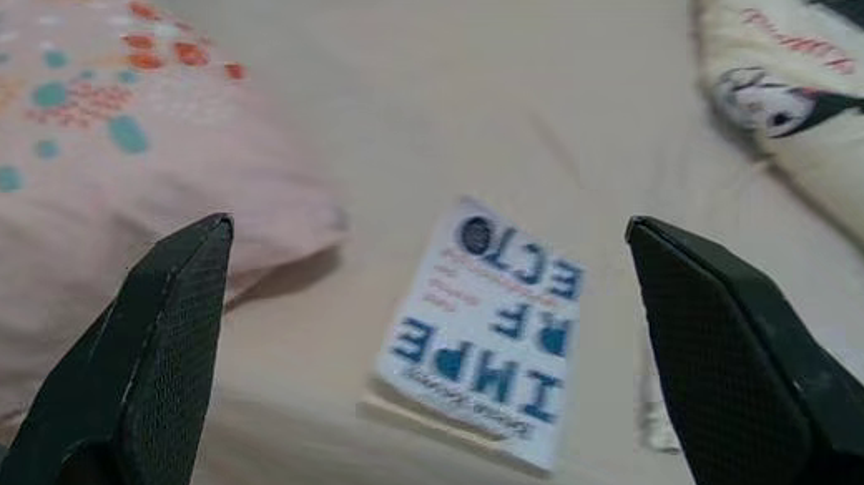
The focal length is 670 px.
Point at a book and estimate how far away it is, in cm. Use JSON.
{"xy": [486, 334], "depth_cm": 55.0}
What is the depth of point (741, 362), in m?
0.078
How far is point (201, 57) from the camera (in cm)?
63.4
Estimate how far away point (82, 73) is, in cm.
55.9
